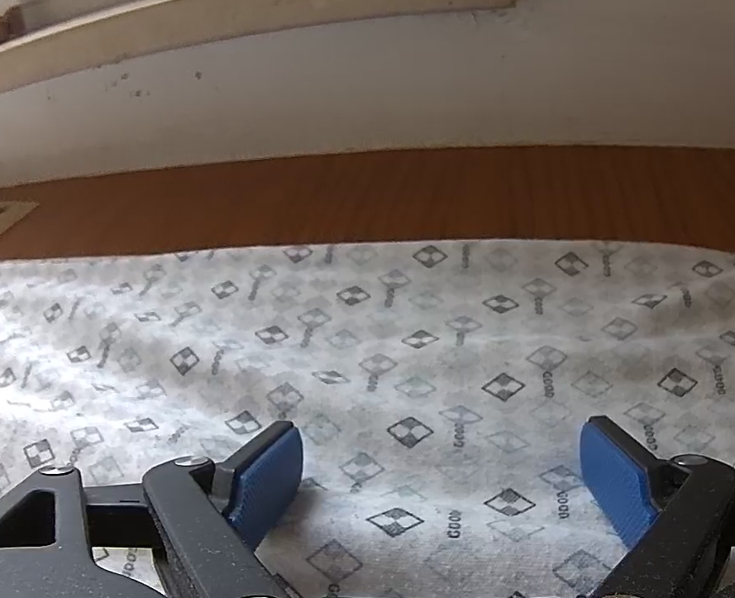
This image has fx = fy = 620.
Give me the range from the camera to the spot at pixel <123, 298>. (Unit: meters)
Approx. 0.252 m.
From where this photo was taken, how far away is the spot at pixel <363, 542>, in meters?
Approx. 0.140 m.
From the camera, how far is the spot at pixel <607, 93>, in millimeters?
Approx. 310 mm.
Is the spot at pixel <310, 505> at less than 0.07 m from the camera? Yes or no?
No.
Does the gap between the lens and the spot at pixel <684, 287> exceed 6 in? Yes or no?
Yes.
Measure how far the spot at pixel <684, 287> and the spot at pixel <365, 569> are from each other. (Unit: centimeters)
Approx. 14.7 cm.
